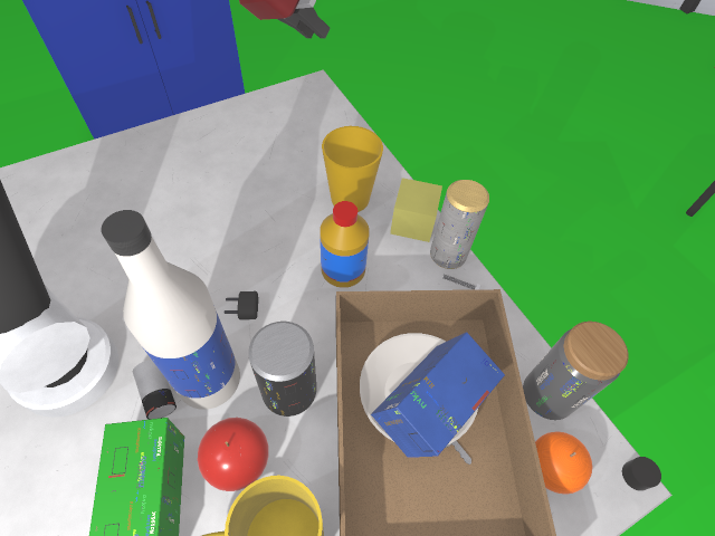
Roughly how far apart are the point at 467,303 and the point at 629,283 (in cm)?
128.4

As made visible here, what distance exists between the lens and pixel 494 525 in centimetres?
53.5

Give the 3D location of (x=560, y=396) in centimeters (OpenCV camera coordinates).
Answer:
(21.9, 14.0, 54.5)

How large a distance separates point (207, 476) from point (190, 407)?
0.108 meters

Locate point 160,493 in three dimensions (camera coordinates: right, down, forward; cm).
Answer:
(-18.6, 21.2, 47.5)

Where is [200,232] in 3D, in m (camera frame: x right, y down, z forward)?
(-0.229, -0.051, 0.734)

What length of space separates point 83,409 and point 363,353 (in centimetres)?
33.4

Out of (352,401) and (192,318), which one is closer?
(192,318)

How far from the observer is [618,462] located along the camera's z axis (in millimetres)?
579

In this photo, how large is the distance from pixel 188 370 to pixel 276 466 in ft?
0.517

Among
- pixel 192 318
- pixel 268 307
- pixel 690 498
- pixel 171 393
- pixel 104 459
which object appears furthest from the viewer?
pixel 690 498

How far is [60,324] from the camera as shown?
0.489m

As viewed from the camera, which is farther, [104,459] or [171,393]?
[171,393]

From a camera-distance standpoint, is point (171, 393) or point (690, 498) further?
point (690, 498)

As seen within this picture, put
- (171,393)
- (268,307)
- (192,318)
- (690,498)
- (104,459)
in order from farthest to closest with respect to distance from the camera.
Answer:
(690,498) > (268,307) > (171,393) > (104,459) > (192,318)

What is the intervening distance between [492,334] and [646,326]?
120.0cm

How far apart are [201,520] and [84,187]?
1.725ft

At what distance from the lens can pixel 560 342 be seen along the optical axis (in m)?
0.524

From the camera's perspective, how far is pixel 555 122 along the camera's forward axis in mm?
2092

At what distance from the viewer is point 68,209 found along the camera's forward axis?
74.7 centimetres

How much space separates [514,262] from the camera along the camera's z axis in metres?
1.690

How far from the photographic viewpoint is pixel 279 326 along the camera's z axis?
20.53 inches

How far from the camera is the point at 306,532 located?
0.524 metres
